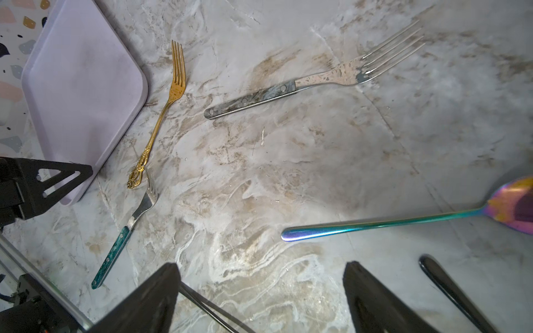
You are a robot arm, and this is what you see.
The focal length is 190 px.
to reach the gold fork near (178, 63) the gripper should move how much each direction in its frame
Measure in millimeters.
119 left, 91 up, 228 forward
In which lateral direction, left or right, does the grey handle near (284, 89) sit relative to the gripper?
right
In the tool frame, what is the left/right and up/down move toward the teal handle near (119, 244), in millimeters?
208 left, 128 down
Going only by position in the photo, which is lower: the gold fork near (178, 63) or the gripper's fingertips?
the gripper's fingertips
